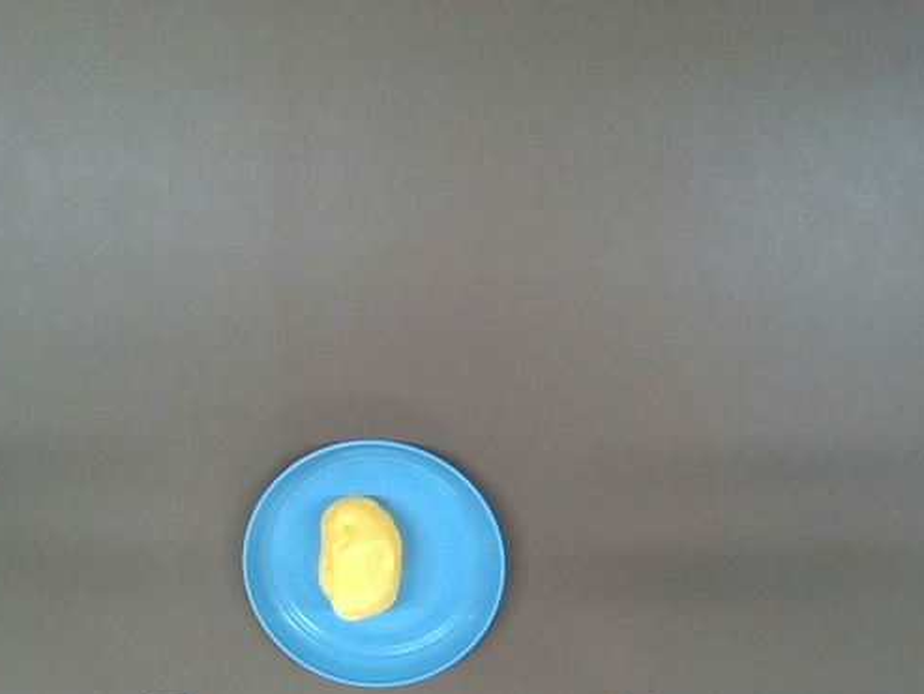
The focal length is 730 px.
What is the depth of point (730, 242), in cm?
51.5
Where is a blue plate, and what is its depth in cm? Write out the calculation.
Pixel: (450, 582)
Endpoints: (244, 563), (505, 563)
Apparent size = 505 - 244 = 261 px
True size ≈ 19.9 cm
Distance = focal length · true size / apparent size = 730 · 19.9 / 261 = 55.7 cm
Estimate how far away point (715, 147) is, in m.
0.500
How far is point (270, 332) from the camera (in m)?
0.530
